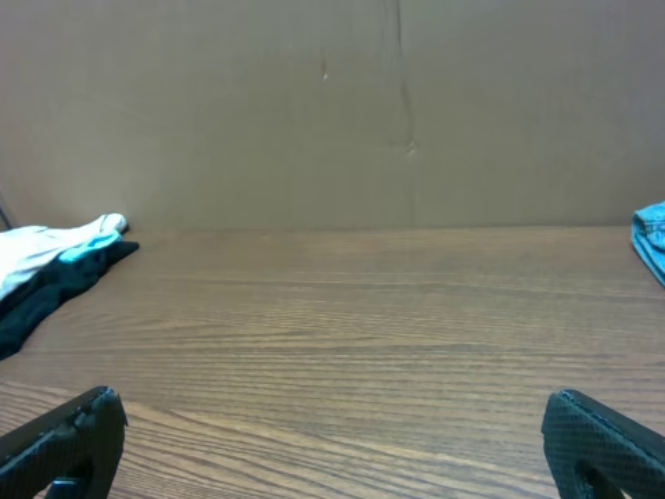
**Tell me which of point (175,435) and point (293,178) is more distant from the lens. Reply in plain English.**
Point (293,178) lies farther out.

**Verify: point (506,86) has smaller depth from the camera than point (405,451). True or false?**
false

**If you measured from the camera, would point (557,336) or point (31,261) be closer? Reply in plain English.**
Point (557,336), I think.

